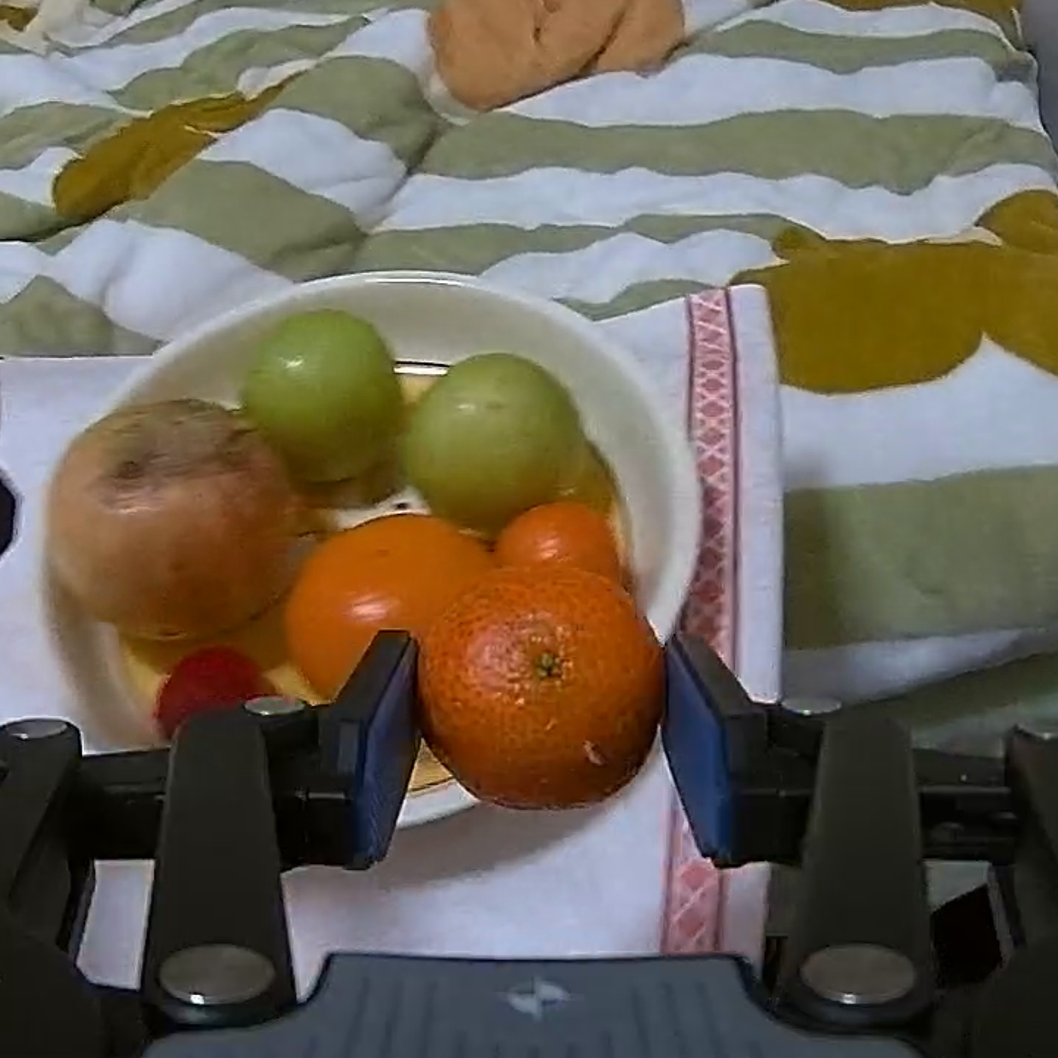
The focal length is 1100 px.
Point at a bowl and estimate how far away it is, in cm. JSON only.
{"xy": [666, 436], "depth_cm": 31.6}
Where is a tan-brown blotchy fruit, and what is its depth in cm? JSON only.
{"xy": [175, 517], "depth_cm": 27.1}
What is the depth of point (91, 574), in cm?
27.4
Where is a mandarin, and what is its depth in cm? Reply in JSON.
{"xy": [542, 686], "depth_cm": 12.4}
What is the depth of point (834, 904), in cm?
6.5
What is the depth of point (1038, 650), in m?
0.478
